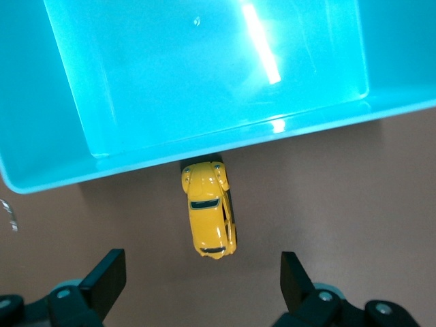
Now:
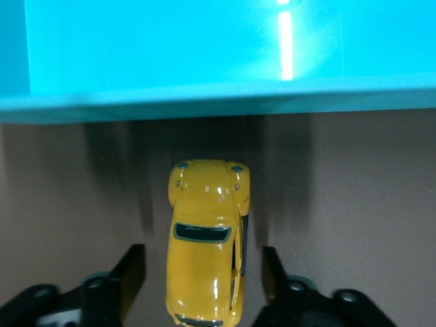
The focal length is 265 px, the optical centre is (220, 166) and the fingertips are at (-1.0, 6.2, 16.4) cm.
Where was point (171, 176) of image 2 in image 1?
[182, 177]
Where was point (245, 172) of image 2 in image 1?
[222, 167]
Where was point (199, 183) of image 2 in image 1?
[198, 178]
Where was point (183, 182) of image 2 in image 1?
[189, 179]
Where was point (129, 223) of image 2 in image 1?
[163, 207]
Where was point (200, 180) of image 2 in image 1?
[198, 176]
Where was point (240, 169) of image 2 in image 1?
[219, 166]
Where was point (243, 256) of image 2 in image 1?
[231, 212]
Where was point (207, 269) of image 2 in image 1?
[211, 222]
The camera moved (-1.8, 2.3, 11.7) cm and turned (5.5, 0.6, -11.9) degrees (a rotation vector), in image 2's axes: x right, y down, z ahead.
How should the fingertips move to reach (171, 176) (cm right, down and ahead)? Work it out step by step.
Same point in image 1: (182, 177)
Lens distortion: small
With the camera's turn undone = (182, 177) rotated by (-5.5, -0.6, 11.9) degrees = (175, 194)
Disparity in y = 194 - 176 = 18 px
Pixels from centre = 194 - 166 = 28 px
Depth = (focal length * move down - pixels from centre * move ahead) / disparity = (265 * 2.3 - 28 * 11.7) / 18 = (609.5 - 327.6) / 18 = 281.9 / 18 = 15.7 cm
Right of the camera = (x - centre x) * depth / focal length = (171 - 220) * 15.7 / 265 = -2.9 cm
Down from the camera = (y - centre y) * depth / focal length = (176 - 166) * 15.7 / 265 = 0.6 cm
From the fingertips = (right, down, depth) - fingertips = (-2.9, 0.6, 15.7) - (-1.0, 6.2, 16.4) = (-1.9, -5.6, -0.7) cm
Would the fingertips close on that exact spot? no
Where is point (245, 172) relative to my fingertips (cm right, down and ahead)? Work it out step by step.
Same point in image 1: (222, 167)
Lens distortion: small
With the camera's turn undone = (222, 167) rotated by (-5.5, -0.6, 11.9) degrees = (216, 192)
Disparity in x = 216 - 245 = -29 px
Pixels from centre = 216 - 220 = -4 px
Depth = (focal length * move right - pixels from centre * move ahead) / disparity = (265 * (-1.8) - (-4) * 11.7) / (-29) = (-477 - (-46.8)) / (-29) = -430.2 / (-29) = 14.8 cm
Right of the camera = (x - centre x) * depth / focal length = (245 - 220) * 14.8 / 265 = 1.4 cm
Down from the camera = (y - centre y) * depth / focal length = (172 - 166) * 14.8 / 265 = 0.3 cm
From the fingertips = (right, down, depth) - fingertips = (1.4, 0.3, 14.8) - (-1.0, 6.2, 16.4) = (2.4, -5.9, -1.6) cm
Would the fingertips close on that exact spot? no
